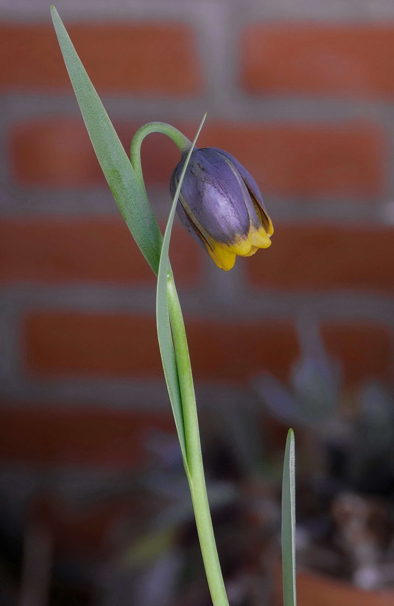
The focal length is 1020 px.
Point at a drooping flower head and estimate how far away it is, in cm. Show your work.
Location: (222, 207)
Edges: (193, 151), (248, 255)
Size in pixels = √((248 − 193)² + (255 − 151)²) = 118 px
True size ≈ 3.2 cm
Depth = focal length × true size ÷ size in pixels = 1020 × 3.2 ÷ 118 = 27.7 cm
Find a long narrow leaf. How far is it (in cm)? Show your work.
Location: (165, 317)
Edges: (185, 464), (204, 116)
Size in pixels = √((204 − 185)² + (464 − 116)²) = 349 px
True size ≈ 8.9 cm
Depth = focal length × true size ÷ size in pixels = 1020 × 8.9 ÷ 349 = 26.0 cm
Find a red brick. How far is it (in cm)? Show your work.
Location: (246, 142)
Edges: (10, 151), (386, 157)
Size in pixels = √((386 − 10)² + (157 − 151)²) = 376 px
True size ≈ 20.1 cm
Depth = focal length × true size ÷ size in pixels = 1020 × 20.1 ÷ 376 = 54.5 cm
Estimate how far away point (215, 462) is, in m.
0.502
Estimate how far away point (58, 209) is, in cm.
57.2
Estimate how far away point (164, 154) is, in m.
0.536
